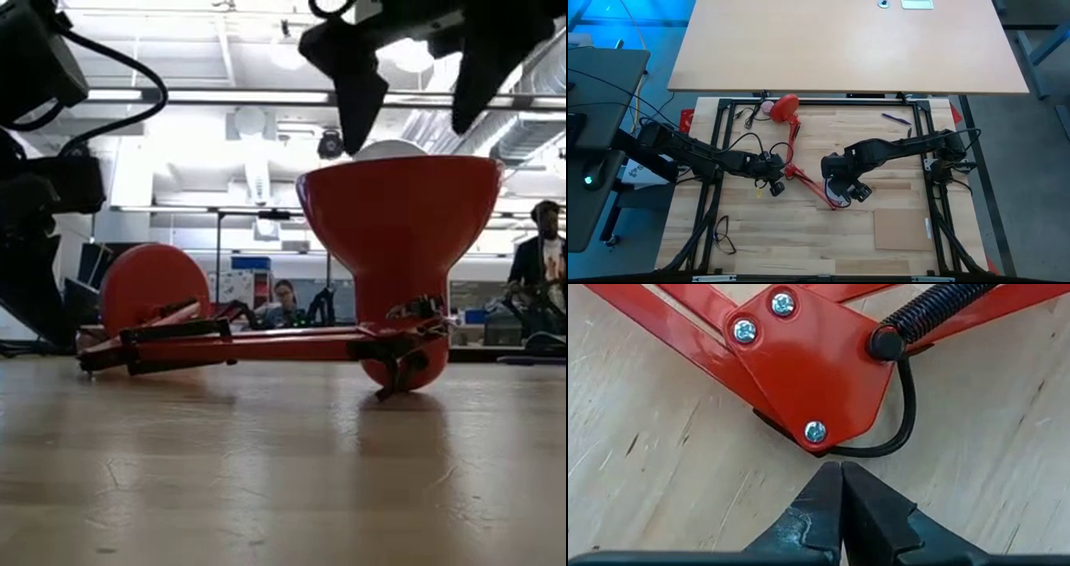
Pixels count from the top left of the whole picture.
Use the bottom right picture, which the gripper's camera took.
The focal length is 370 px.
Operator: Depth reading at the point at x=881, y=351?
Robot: about 11 cm
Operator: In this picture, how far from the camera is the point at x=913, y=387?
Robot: about 14 cm
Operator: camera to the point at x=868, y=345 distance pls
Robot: about 11 cm
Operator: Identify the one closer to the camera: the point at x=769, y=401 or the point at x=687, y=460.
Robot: the point at x=769, y=401
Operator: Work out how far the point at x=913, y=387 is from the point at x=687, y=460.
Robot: about 9 cm
